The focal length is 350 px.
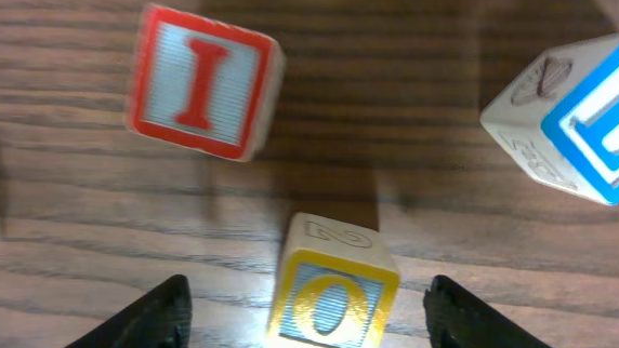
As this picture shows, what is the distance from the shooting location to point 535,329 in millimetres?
127

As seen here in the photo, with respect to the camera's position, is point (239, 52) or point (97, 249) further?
point (97, 249)

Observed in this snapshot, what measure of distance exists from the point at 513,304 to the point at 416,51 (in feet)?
0.311

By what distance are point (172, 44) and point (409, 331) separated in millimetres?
119

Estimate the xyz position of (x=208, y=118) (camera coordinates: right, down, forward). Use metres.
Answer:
(-0.023, -0.013, 0.081)

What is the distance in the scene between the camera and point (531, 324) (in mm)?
127

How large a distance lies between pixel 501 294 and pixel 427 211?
1.65 inches

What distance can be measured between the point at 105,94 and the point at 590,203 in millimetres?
163

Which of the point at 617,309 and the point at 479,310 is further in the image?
the point at 617,309

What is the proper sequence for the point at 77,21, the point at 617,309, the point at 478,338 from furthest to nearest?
the point at 617,309 > the point at 77,21 > the point at 478,338

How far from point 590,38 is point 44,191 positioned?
0.592 feet

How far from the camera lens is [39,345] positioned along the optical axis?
12.6 centimetres

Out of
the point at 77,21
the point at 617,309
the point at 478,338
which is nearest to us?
the point at 478,338

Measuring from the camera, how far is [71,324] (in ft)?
0.409

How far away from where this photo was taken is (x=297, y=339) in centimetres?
9.2

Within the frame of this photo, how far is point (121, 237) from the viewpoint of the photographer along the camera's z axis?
11.8 cm

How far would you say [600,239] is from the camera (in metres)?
0.121

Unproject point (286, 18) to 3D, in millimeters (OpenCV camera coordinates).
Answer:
(-7, -47, 105)

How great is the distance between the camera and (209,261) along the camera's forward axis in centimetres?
12.0

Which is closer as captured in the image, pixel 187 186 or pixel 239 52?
pixel 239 52

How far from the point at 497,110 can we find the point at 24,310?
173mm

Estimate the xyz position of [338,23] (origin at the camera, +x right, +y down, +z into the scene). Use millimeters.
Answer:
(9, -46, 106)

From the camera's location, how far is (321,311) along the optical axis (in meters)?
0.091
